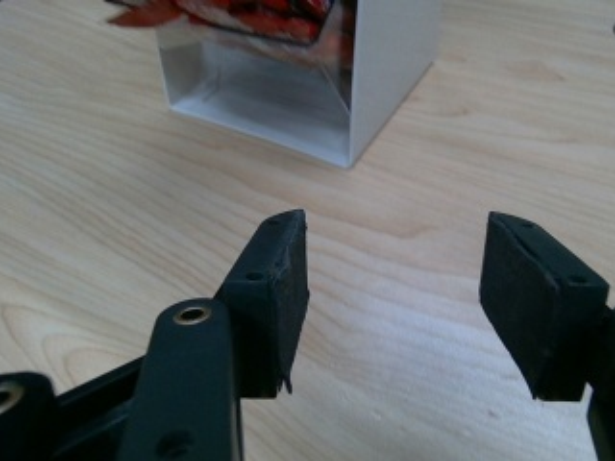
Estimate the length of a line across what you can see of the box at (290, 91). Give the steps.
Physical span ≈ 16.5 cm
Edge pixels: (172, 106), (420, 75)
Span in pixels = √((420 − 172)² + (106 − 75)²) = 250 px
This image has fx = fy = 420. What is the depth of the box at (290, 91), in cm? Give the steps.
Distance = focal length × physical span / span in pixels = 420 × 16.5 / 250 = 27.7 cm
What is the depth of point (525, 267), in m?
0.083
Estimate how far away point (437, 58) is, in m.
0.300
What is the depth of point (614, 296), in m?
0.177
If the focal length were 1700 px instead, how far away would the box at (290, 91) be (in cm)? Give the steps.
Distance = focal length × physical span / span in pixels = 1700 × 16.5 / 250 = 112.2 cm
